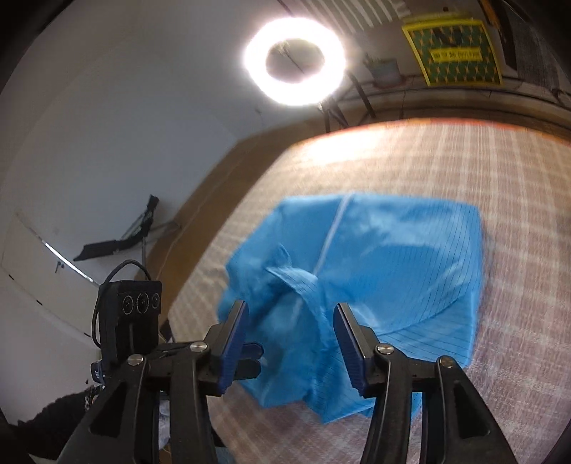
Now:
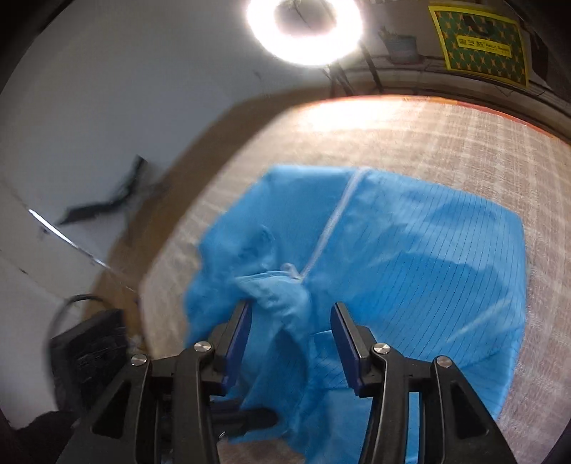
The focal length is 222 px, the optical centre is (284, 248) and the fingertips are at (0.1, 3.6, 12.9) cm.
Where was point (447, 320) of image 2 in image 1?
[415, 286]
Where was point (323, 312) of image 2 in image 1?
[329, 297]
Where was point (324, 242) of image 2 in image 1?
[326, 249]
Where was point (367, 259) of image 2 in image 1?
[357, 256]
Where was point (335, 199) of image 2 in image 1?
[332, 218]
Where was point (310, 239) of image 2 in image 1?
[317, 249]
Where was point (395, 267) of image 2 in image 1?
[377, 258]
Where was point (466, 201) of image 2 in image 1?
[428, 204]
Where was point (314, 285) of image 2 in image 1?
[321, 279]
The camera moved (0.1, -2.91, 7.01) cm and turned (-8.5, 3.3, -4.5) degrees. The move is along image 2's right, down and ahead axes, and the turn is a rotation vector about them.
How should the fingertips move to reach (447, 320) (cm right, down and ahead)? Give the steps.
Match in image 1: (415, 286)
Lens distortion: too large to triangulate
Estimated depth ≈ 10.9 cm
Right of the camera ≈ 10.5 cm
Down from the camera ≈ 4.6 cm
Offset = (right, down, depth) - fingertips = (10.5, 4.6, 10.9) - (0.1, 3.6, 12.9) = (10.4, 1.0, -2.0) cm
Is that point where the fingertips would close? no
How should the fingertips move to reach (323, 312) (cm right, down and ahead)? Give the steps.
Match in image 1: (329, 297)
Lens distortion: small
Corrected for the turn = (329, 297) rotated by (8.5, -3.3, 4.5) degrees = (312, 266)
Disparity in y = 266 - 312 = -46 px
Pixels from centre = 266 - 248 = 18 px
Depth = (focal length · move down - pixels from centre · move ahead) / disparity = (222 · (-2.91) - 18 · 7.01) / (-46) = (-646.02 - 126.18) / (-46) = -772.2 / (-46) = 16.8 cm
Right of the camera ≈ 3.1 cm
Down from the camera ≈ 5.0 cm
Offset = (right, down, depth) - fingertips = (3.1, 5.0, 16.8) - (0.1, 3.6, 12.9) = (3.0, 1.4, 3.9) cm
Is that point where the fingertips would close? no
